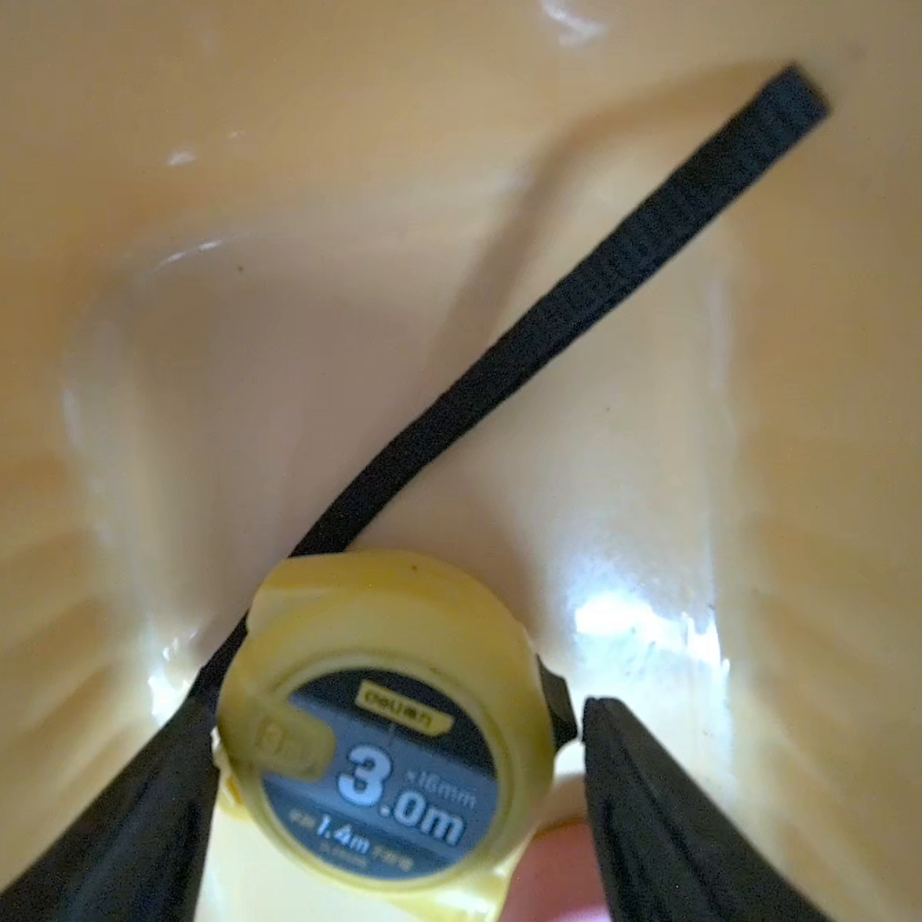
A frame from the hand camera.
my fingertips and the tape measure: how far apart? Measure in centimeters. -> That's about 0.8 centimeters.
